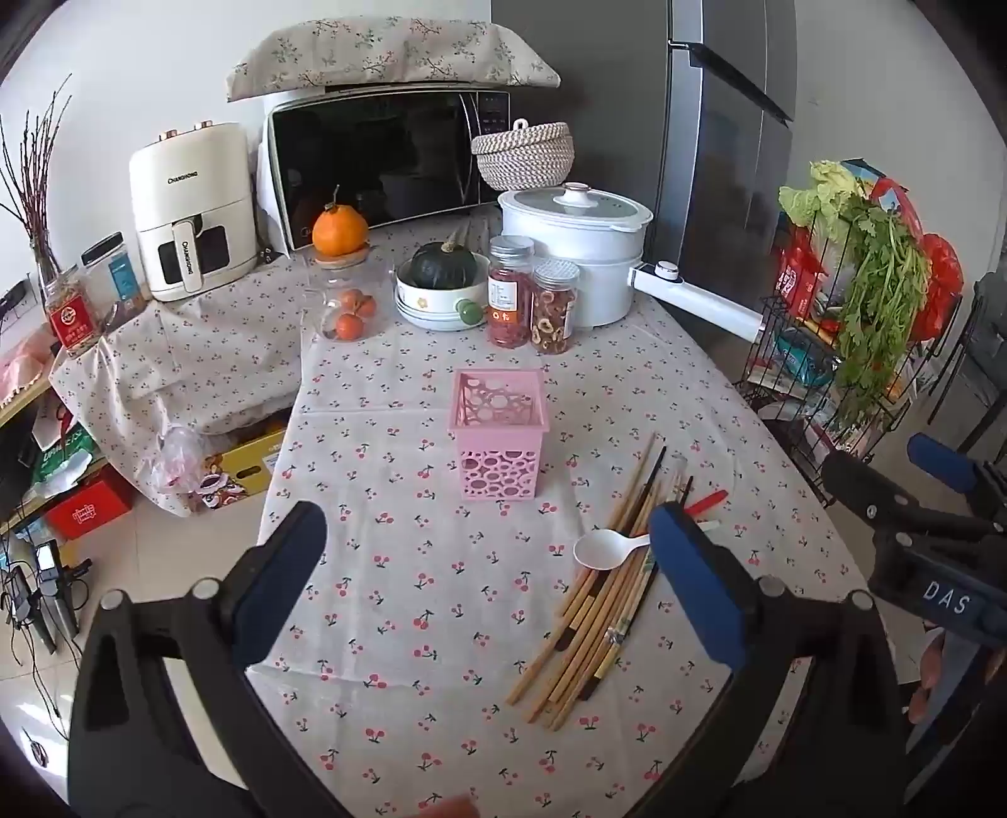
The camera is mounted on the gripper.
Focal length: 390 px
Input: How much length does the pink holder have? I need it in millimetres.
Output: 117
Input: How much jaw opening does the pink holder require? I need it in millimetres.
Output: 69
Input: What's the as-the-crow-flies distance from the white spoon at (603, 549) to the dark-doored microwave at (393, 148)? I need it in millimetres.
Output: 656
